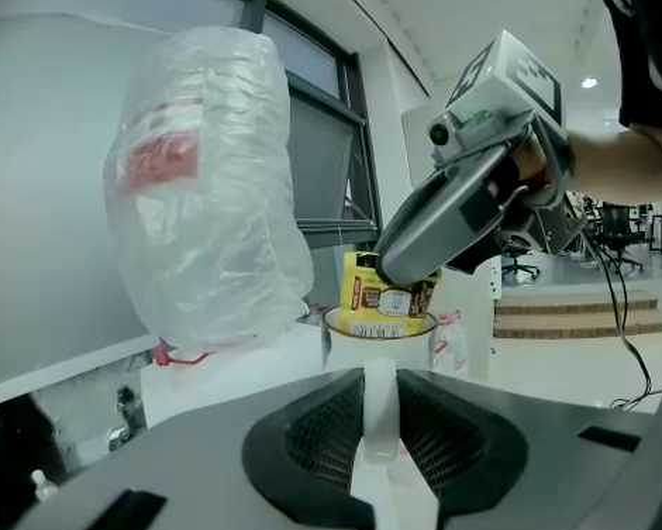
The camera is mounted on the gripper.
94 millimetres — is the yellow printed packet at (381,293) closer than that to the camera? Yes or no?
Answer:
No.
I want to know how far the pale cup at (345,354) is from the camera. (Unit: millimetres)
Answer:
120 millimetres.
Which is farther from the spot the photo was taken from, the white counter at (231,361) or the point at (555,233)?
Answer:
The white counter at (231,361).
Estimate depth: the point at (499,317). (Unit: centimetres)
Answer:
181.6 centimetres.
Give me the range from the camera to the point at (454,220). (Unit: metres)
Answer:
0.101 metres.
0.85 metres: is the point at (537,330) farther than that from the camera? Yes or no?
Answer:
Yes.
